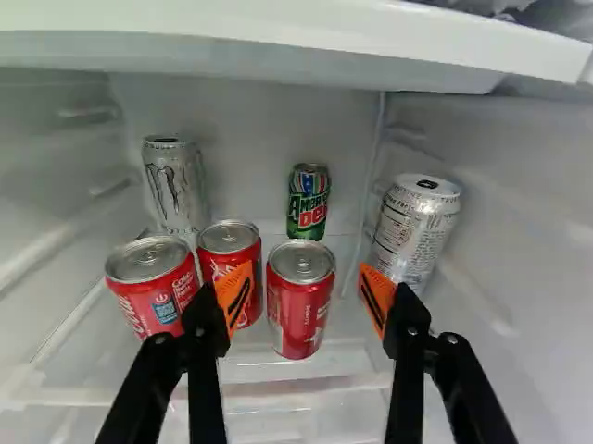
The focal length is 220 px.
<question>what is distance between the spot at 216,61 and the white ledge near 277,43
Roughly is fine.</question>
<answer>About 32 millimetres</answer>
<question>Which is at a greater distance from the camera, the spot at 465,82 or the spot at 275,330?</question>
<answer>The spot at 275,330</answer>
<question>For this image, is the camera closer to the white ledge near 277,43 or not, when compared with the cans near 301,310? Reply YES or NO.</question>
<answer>YES</answer>
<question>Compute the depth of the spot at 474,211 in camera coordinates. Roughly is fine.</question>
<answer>About 192 millimetres</answer>
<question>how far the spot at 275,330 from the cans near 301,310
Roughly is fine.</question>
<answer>About 42 millimetres</answer>
